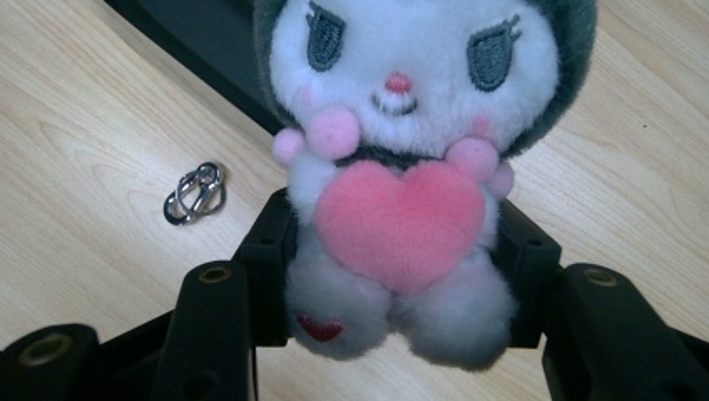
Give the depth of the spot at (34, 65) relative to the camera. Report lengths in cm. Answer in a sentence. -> The spot at (34, 65) lies at roughly 24 cm from the camera.
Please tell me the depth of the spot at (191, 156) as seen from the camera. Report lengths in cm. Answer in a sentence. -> The range from the camera to the spot at (191, 156) is 24 cm.
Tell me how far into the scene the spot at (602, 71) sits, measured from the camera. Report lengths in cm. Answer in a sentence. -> The range from the camera to the spot at (602, 71) is 24 cm.
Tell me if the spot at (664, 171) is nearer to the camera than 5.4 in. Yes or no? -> No
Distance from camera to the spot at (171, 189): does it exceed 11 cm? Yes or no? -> Yes
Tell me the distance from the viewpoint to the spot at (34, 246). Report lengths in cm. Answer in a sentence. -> The estimated depth of the spot at (34, 246) from the camera is 24 cm.
